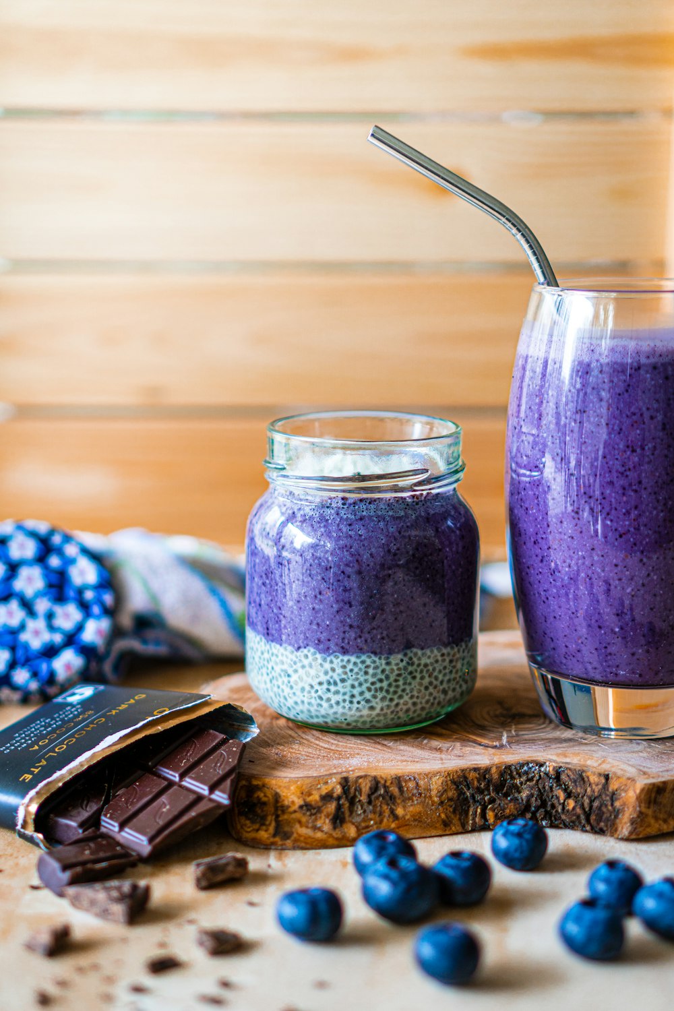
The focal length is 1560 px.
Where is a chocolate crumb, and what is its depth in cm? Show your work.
Pixel: (109, 899)
Opposite edges: (63, 894), (147, 902)
Span in the image = √((147 - 63)² + (902 - 894)²) = 84 px
Physical span ≈ 2.0 cm
Distance from the camera = focal length · physical span / span in the image = 1560 · 2.0 / 84 = 37.1 cm
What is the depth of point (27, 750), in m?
0.42
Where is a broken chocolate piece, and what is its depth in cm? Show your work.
Pixel: (83, 863)
Opposite edges: (38, 873), (133, 853)
Span in the image = √((133 - 38)² + (873 - 853)²) = 97 px
Physical span ≈ 2.4 cm
Distance from the camera = focal length · physical span / span in the image = 1560 · 2.4 / 97 = 38.6 cm
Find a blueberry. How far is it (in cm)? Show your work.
Pixel: (400, 889)
Opposite edges: (362, 879), (437, 899)
Span in the image = √((437 - 362)² + (899 - 879)²) = 78 px
Physical span ≈ 1.8 cm
Distance from the camera = focal length · physical span / span in the image = 1560 · 1.8 / 78 = 36.0 cm
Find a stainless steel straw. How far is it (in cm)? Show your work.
Pixel: (471, 197)
Opposite edges: (374, 127), (558, 284)
Span in the image = √((558 - 374)² + (284 - 127)²) = 242 px
Physical span ≈ 6.5 cm
Distance from the camera = focal length · physical span / span in the image = 1560 · 6.5 / 242 = 41.9 cm
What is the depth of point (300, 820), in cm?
40.3
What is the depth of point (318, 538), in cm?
41.7
